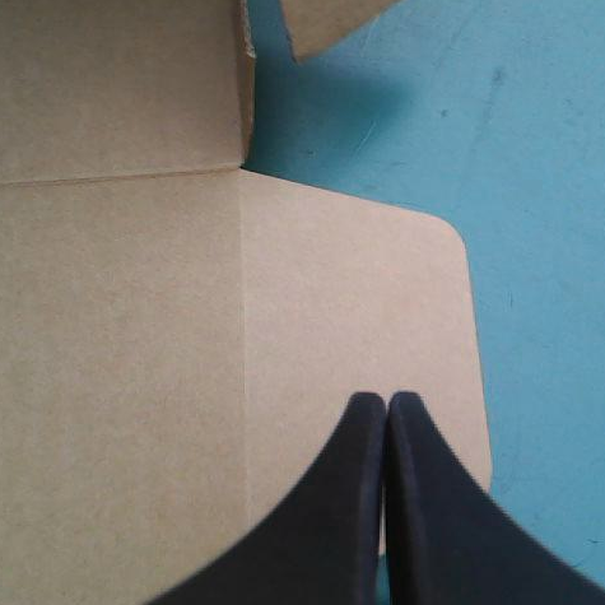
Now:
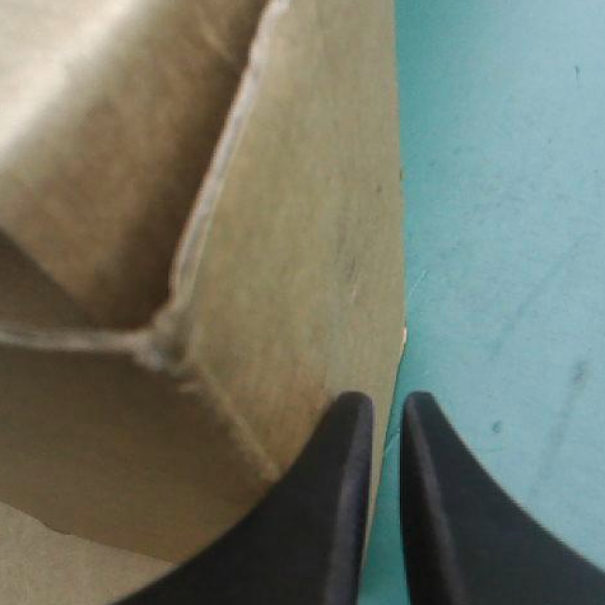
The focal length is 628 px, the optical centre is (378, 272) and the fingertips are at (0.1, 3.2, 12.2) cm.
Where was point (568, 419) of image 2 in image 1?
[492, 104]
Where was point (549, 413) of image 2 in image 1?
[479, 101]
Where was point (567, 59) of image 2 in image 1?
out of view
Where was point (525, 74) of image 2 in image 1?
out of view
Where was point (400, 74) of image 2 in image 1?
out of view
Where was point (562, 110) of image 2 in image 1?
out of view
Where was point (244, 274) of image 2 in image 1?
out of view
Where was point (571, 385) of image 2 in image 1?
[492, 83]
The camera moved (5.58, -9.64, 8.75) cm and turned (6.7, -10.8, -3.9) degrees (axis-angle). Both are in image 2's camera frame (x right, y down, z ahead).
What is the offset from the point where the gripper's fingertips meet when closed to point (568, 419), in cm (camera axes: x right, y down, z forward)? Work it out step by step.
In image 1: (492, 104)
Lens distortion: small
With the camera's turn undone = (492, 104) rotated by (-6.7, 10.8, 3.9) degrees = (625, 186)
Shift in y = 186 - 419 = -233 px
Pixels from centre = 186 - 272 = -86 px
Depth = (focal length · move down - pixels from centre · move ahead) / shift = (628 · (-9.64) - (-86) · 8.75) / (-233) = (-6053.92 - (-752.5)) / (-233) = -5301.42 / (-233) = 22.8 cm
Right of the camera = (x - centre x) · depth / focal length = (568 - 378) · 22.8 / 628 = 6.9 cm
Down from the camera = (y - centre y) · depth / focal length = (419 - 272) · 22.8 / 628 = 5.3 cm
Offset = (right, down, depth) - fingertips = (6.9, 5.3, 22.8) - (0.1, 3.2, 12.2) = (6.8, 2.1, 10.6) cm
Between the fingers? no
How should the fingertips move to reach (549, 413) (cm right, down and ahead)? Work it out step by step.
In image 1: (479, 101)
Lens distortion: small
With the camera's turn undone = (479, 101) rotated by (-6.7, 10.8, 3.9) degrees = (611, 183)
Shift in y = 183 - 413 = -230 px
Pixels from centre = 183 - 272 = -89 px
Depth = (focal length · move down - pixels from centre · move ahead) / shift = (628 · (-9.64) - (-89) · 8.75) / (-230) = (-6053.92 - (-778.75)) / (-230) = -5275.17 / (-230) = 22.9 cm
Right of the camera = (x - centre x) · depth / focal length = (549 - 378) · 22.9 / 628 = 6.2 cm
Down from the camera = (y - centre y) · depth / focal length = (413 - 272) · 22.9 / 628 = 5.1 cm
Offset = (right, down, depth) - fingertips = (6.2, 5.1, 22.9) - (0.1, 3.2, 12.2) = (6.1, 1.9, 10.7) cm
Between the fingers? no
